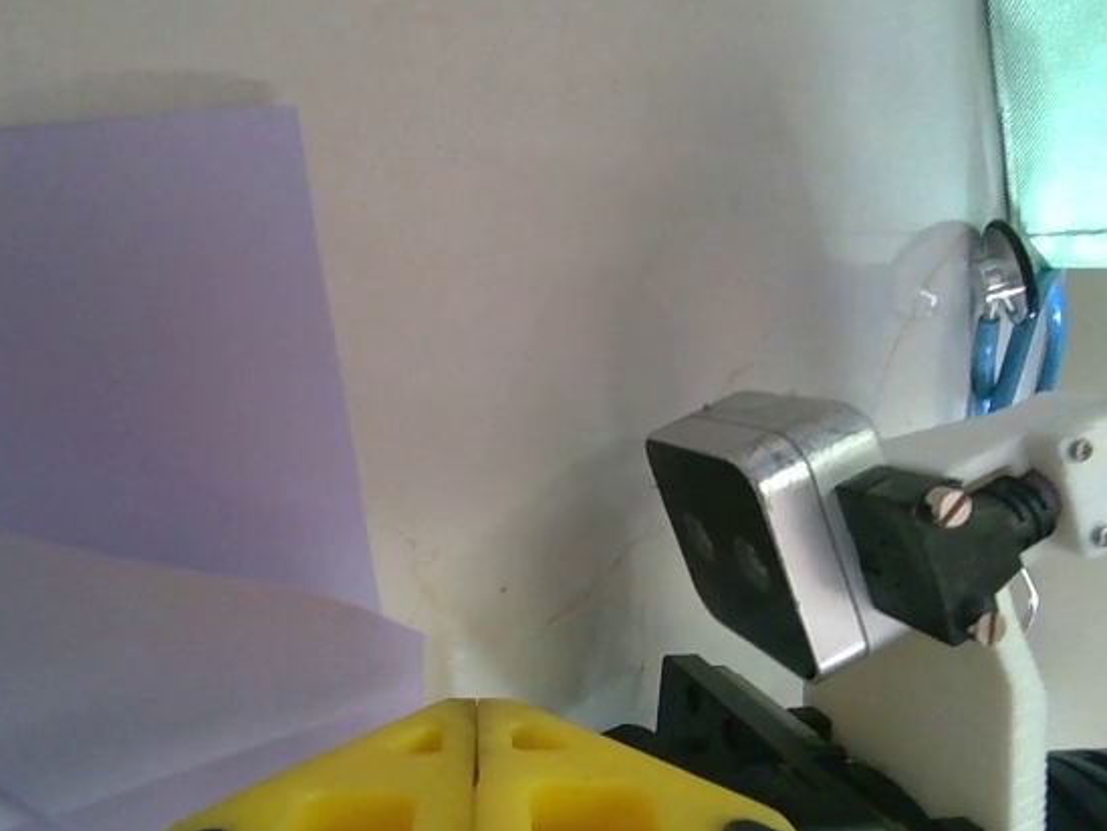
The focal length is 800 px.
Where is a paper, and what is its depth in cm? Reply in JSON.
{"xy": [75, 337], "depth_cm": 9.0}
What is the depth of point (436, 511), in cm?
13.6
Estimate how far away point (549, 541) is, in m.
0.16
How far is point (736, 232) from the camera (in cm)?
19.2
